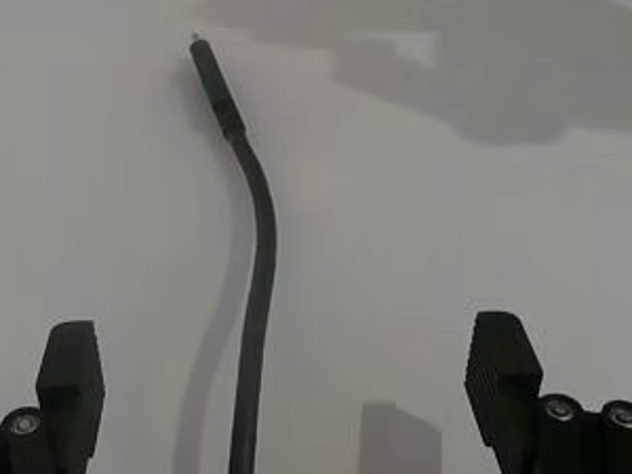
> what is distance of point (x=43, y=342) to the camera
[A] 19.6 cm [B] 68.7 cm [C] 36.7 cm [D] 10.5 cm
A
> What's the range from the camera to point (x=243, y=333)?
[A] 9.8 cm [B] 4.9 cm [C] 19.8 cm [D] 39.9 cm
C
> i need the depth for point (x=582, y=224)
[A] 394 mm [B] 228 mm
B
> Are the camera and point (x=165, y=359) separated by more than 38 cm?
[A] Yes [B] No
B
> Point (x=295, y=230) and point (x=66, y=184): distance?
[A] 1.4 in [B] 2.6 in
B
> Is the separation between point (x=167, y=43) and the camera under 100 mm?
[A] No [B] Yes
A
